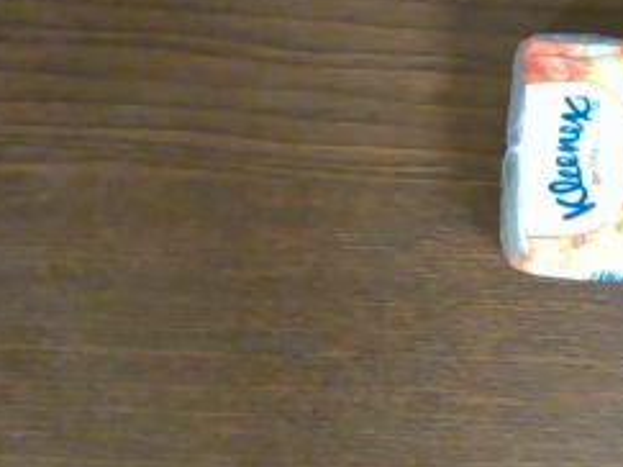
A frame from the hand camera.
the spot at pixel (419, 21) camera distance (metres) ... 0.21
est. distance the spot at pixel (216, 216) to the spot at pixel (419, 21) (metres) ... 0.07
viewer distance to the spot at pixel (585, 6) (metres) ... 0.21
dist the spot at pixel (367, 101) to the spot at pixel (334, 75) (metres) ... 0.01
